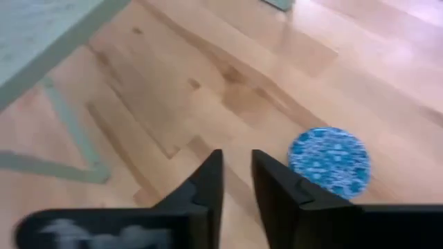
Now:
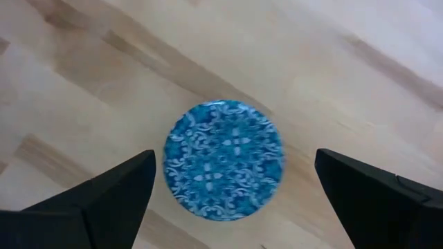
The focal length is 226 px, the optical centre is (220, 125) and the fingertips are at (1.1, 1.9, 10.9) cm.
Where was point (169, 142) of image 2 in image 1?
[294, 144]
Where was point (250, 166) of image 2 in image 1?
[345, 169]
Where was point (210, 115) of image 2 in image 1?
[322, 133]
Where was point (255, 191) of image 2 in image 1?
[348, 185]
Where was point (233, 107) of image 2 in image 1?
[337, 131]
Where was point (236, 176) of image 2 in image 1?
[335, 173]
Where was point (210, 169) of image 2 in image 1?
[317, 165]
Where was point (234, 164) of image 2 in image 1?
[335, 166]
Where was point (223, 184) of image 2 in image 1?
[325, 176]
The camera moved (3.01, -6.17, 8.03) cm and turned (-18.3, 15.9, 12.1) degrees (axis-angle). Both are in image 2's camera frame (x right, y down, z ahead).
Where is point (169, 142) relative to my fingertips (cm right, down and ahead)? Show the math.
In image 1: (294, 144)
Lens distortion: small
Without the rotation = (294, 144) rotated by (18.3, -15.9, -12.1) degrees = (225, 62)
Disparity in y = 62 - 142 = -80 px
Pixels from centre = 62 - 125 = -63 px
Depth = (focal length * move down - pixels from centre * move ahead) / disparity = (226 * (-6.17) - (-63) * 8.03) / (-80) = (-1394.42 - (-505.89)) / (-80) = -888.53 / (-80) = 11.1 cm
Right of the camera = (x - centre x) * depth / focal length = (169 - 220) * 11.1 / 226 = -2.5 cm
Down from the camera = (y - centre y) * depth / focal length = (142 - 125) * 11.1 / 226 = 0.8 cm
From the fingertips = (right, down, depth) - fingertips = (-2.5, 0.8, 11.1) - (1.1, 1.9, 10.9) = (-3.6, -1.1, 0.2) cm
Between the fingers? maybe
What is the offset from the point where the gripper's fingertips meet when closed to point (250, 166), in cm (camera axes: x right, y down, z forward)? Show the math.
In image 1: (345, 169)
Lens distortion: small
Without the rotation = (345, 169) rotated by (18.3, -15.9, -12.1) degrees = (271, 77)
Disparity in y = 77 - 166 = -89 px
Pixels from centre = 77 - 125 = -48 px
Depth = (focal length * move down - pixels from centre * move ahead) / disparity = (226 * (-6.17) - (-48) * 8.03) / (-89) = (-1394.42 - (-385.44)) / (-89) = -1008.98 / (-89) = 11.3 cm
Right of the camera = (x - centre x) * depth / focal length = (250 - 220) * 11.3 / 226 = 1.5 cm
Down from the camera = (y - centre y) * depth / focal length = (166 - 125) * 11.3 / 226 = 2.1 cm
From the fingertips = (right, down, depth) - fingertips = (1.5, 2.1, 11.3) - (1.1, 1.9, 10.9) = (0.4, 0.2, 0.4) cm
Between the fingers? yes
